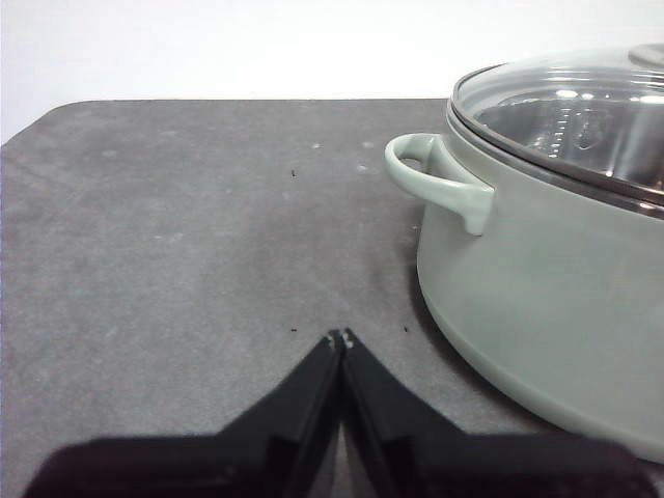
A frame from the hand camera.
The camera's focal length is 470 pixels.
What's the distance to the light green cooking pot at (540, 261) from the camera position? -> 7.8 inches
